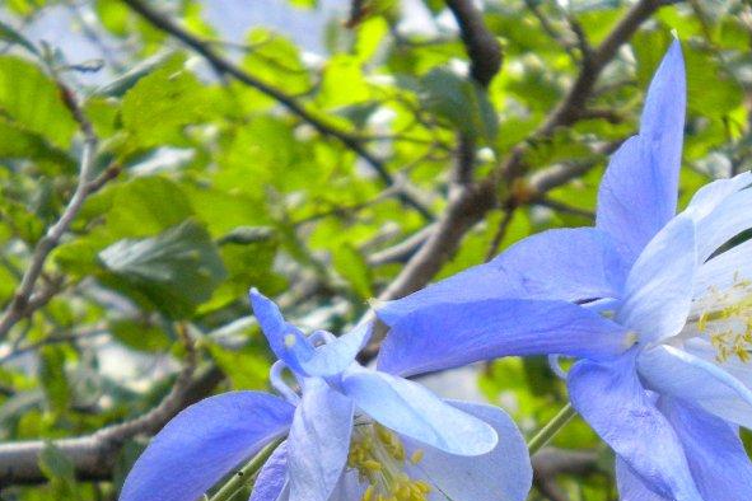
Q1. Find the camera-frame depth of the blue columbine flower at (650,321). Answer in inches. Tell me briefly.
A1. Close to 10.1 in.

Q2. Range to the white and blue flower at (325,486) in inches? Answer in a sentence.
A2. It's roughly 9.4 in from the lens.

